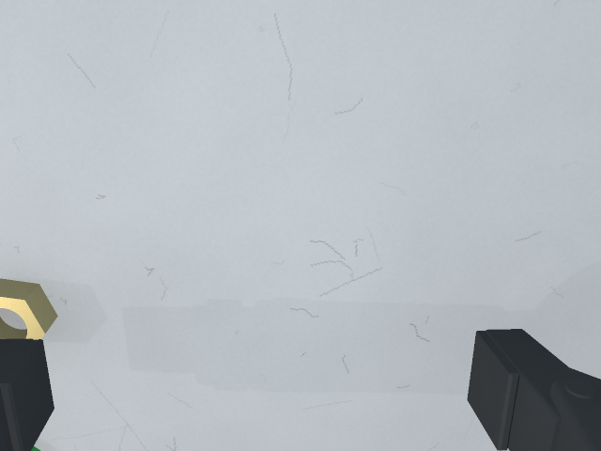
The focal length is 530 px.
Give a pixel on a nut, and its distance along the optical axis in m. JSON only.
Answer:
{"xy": [15, 300], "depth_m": 0.112}

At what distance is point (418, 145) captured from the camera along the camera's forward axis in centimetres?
11.7

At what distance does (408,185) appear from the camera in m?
0.120

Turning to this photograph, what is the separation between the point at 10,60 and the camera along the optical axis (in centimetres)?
10.4

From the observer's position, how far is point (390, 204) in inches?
4.75

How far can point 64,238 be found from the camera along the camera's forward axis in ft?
0.385

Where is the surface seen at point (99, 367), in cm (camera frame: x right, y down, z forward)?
(-5.1, 3.6, 12.9)

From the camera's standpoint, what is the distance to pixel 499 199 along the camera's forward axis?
12.2 centimetres

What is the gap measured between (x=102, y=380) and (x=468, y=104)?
0.109 meters

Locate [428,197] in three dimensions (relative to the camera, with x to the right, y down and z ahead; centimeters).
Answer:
(2.9, -0.6, 12.1)

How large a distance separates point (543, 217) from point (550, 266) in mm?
13

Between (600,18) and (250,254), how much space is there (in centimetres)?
8.8

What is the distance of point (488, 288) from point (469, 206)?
0.87 inches

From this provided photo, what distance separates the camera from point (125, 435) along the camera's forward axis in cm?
13.7

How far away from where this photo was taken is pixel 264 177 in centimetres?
11.6
